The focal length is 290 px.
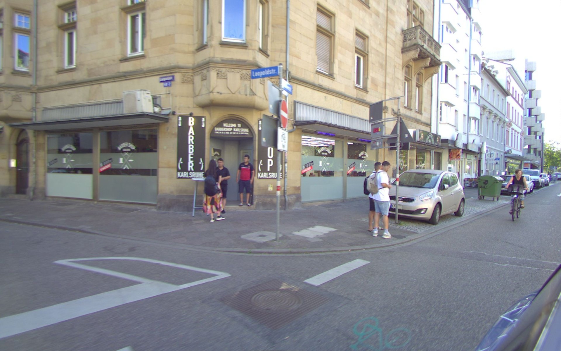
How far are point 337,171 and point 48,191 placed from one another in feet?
40.9

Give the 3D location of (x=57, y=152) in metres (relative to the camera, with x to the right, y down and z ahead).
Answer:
(-10.01, -0.88, 13.25)

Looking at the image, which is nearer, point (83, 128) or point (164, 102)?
point (164, 102)

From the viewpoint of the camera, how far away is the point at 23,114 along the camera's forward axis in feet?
39.9

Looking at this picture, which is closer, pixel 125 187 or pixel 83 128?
pixel 125 187

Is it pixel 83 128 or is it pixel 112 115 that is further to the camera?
pixel 83 128

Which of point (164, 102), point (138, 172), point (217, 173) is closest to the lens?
point (217, 173)

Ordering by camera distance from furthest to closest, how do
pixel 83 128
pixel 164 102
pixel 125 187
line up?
1. pixel 83 128
2. pixel 125 187
3. pixel 164 102

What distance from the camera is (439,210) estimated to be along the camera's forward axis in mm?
8426

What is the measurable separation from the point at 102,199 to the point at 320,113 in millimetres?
8826

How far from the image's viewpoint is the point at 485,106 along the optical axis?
1161 inches

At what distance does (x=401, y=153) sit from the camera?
1769cm

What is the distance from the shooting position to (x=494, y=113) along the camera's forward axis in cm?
3322

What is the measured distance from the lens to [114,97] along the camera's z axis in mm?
10549

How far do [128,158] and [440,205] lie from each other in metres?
10.4

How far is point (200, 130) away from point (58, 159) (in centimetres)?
684

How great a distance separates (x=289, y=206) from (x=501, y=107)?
127 ft

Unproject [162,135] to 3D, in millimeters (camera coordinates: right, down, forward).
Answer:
(-3831, -1189, 9698)

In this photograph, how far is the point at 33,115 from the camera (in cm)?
1231

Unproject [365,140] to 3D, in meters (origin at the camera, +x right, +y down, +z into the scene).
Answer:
(4.23, -1.44, 13.87)

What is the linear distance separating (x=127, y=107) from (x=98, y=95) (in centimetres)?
233

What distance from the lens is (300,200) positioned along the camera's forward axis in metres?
10.6

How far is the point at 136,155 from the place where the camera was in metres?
10.2
